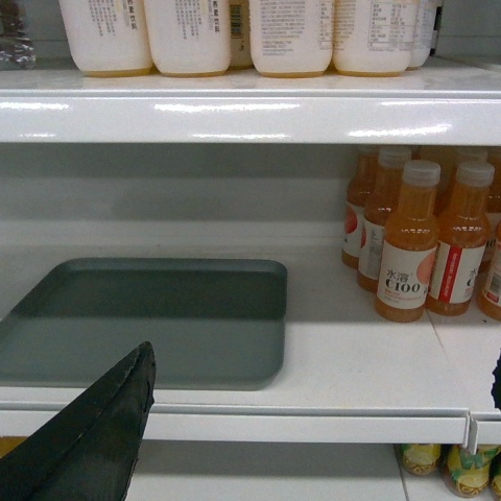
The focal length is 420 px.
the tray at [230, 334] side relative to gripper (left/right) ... Left
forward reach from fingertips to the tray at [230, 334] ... 0.311 metres
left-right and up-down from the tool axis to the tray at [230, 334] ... Left: 0.079 metres and down: 0.261 metres
